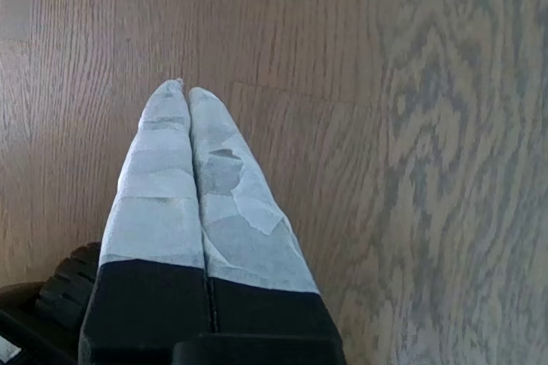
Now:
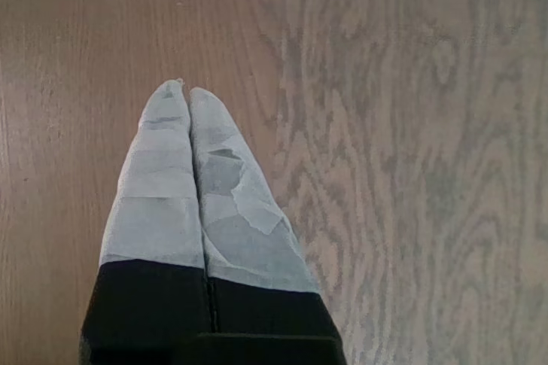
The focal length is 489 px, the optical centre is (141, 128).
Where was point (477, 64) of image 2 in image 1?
out of view
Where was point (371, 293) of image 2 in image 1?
[495, 172]
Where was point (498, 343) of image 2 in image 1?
out of view
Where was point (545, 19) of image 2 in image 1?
out of view
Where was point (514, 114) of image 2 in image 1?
out of view
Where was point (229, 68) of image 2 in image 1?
out of view
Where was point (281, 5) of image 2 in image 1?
out of view
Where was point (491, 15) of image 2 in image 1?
out of view
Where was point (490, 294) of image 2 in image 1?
out of view
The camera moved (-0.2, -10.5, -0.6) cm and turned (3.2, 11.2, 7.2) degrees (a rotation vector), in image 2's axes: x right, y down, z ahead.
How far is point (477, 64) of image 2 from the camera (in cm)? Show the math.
Same point in image 1: out of view, so can't triangulate
Estimated depth: about 31.5 cm
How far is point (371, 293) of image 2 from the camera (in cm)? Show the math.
Same point in image 1: (495, 172)
Lens distortion: small
With the camera's turn undone = (495, 172) rotated by (-3.2, -11.2, -7.2) degrees = (371, 159)
Shift in y = 159 - 293 = -134 px
Pixels from centre = 159 - 128 = 31 px
Depth = (focal length * move down - pixels from centre * move ahead) / shift = (489 * (-10.5) - 31 * (-0.6)) / (-134) = (-5134.5 - (-18.6)) / (-134) = -5115.9 / (-134) = 38.2 cm
